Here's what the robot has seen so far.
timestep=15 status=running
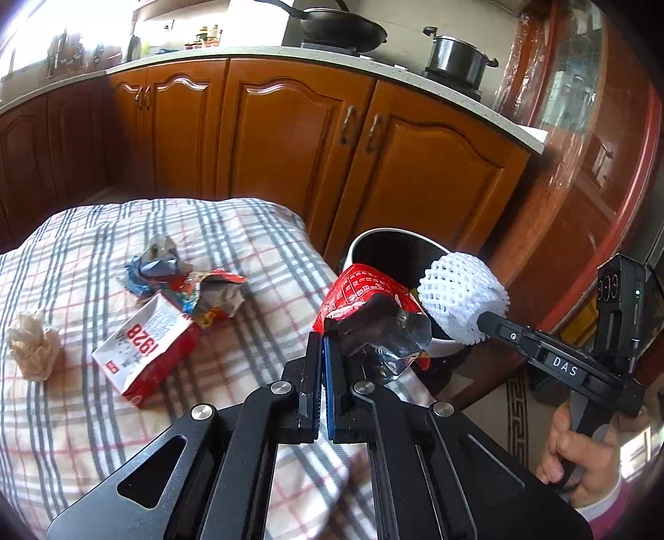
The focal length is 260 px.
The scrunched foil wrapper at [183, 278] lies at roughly 8.6 inches from the camera.
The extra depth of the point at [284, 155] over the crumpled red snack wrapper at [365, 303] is 23.0 inches.
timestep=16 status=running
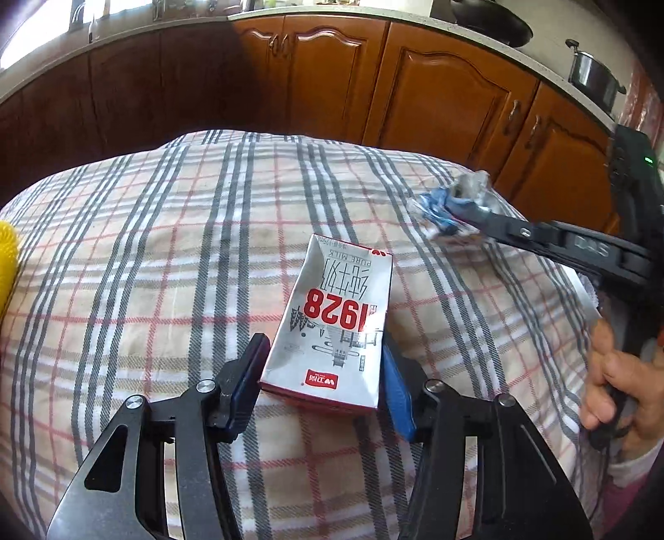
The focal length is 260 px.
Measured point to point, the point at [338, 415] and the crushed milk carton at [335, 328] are 1.7 inches apart.
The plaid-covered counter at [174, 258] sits 5.9 inches from the camera.
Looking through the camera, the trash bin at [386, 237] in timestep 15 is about 14.6 inches away.
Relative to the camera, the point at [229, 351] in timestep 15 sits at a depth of 7.9 inches.
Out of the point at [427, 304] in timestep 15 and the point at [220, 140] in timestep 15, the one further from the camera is the point at [220, 140] in timestep 15.
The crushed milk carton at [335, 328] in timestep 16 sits 4.3 inches from the camera.
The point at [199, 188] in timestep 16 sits 8.0 inches from the camera.
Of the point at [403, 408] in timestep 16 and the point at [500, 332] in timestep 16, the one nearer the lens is the point at [403, 408] in timestep 16.
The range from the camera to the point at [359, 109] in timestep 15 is 21.8 inches.
